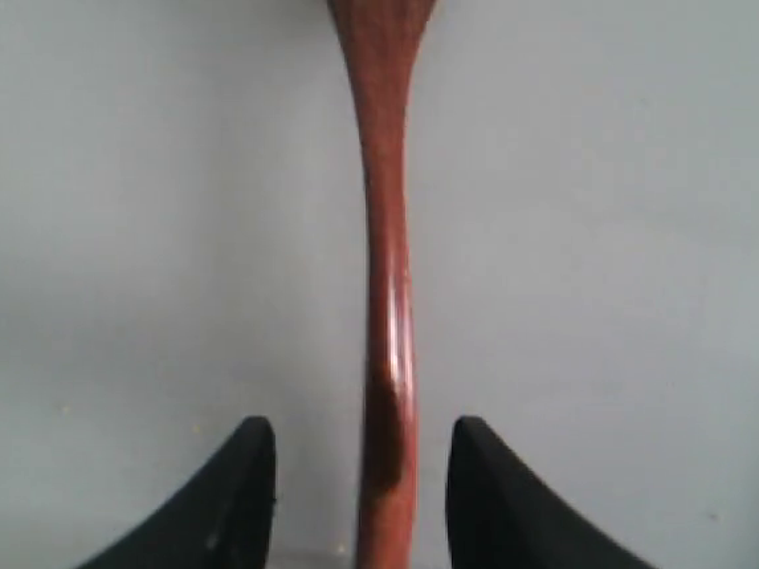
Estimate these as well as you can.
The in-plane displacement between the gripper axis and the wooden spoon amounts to 3 millimeters to the right and 75 millimeters up.
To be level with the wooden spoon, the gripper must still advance 40 millimeters.
